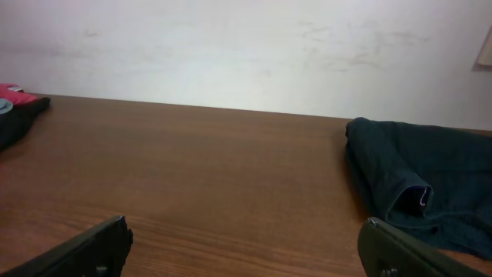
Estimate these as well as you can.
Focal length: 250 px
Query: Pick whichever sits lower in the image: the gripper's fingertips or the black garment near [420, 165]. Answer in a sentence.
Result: In the image, the gripper's fingertips appear lower than the black garment near [420, 165].
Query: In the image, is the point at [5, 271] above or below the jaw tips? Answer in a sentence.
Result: The point at [5, 271] appears below the jaw tips in the image.
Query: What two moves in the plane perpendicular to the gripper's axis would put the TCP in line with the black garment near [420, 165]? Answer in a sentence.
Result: Aligning the claw with the black garment near [420, 165] in the gripper frame takes 0.254 m to the right and 0.113 m down.
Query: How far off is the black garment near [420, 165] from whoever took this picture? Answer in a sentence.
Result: The distance from the camera to the black garment near [420, 165] is 0.357 m.
